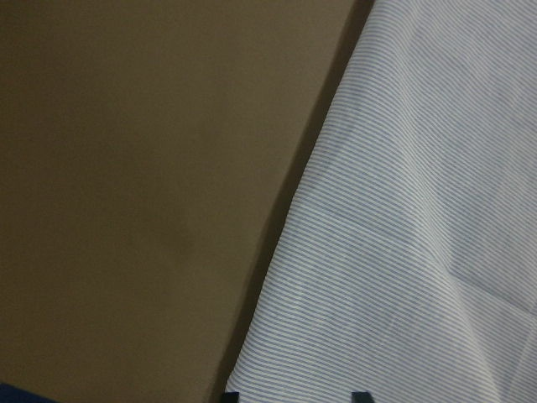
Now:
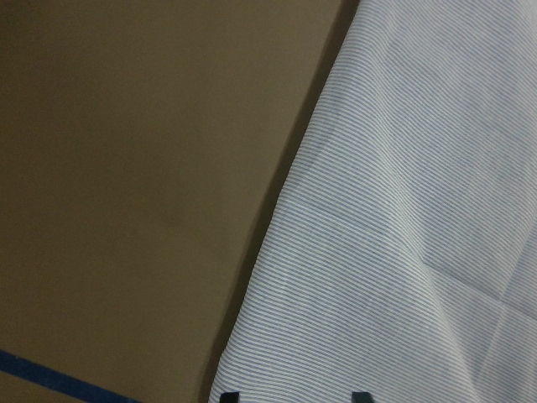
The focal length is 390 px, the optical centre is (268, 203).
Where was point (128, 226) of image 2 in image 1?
[124, 235]
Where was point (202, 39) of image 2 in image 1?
[207, 25]
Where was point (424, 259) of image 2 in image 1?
[451, 270]
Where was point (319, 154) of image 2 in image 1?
[337, 153]
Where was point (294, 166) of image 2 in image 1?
[309, 167]
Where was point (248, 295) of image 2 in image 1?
[259, 311]
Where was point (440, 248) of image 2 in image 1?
[467, 256]
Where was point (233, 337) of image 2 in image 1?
[242, 358]
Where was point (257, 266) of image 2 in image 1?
[268, 279]
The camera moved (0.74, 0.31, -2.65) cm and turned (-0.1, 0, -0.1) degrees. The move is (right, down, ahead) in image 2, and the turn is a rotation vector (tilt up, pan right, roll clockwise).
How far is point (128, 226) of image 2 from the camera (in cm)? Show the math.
Same point in image 1: (124, 235)
Lens distortion: small
With the camera's turn undone = (124, 235) rotated by (0.1, 0, 0.1) degrees = (124, 234)
Disparity in y = 234 - 226 = 8 px, too small to triangulate
Depth: about 22.9 cm
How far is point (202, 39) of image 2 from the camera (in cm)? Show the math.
Same point in image 1: (207, 25)
Lens distortion: small
With the camera's turn undone = (207, 25) rotated by (0.1, 0, 0.1) degrees = (207, 24)
Disparity in y = 24 - 39 = -15 px
Pixels from centre = 24 - 203 = -179 px
Depth = (focal length * move down - pixels from centre * move ahead) / disparity = (390 * 0.31 - (-179) * (-2.65)) / (-15) = (120.9 - 474.35) / (-15) = -353.45 / (-15) = 23.6 cm
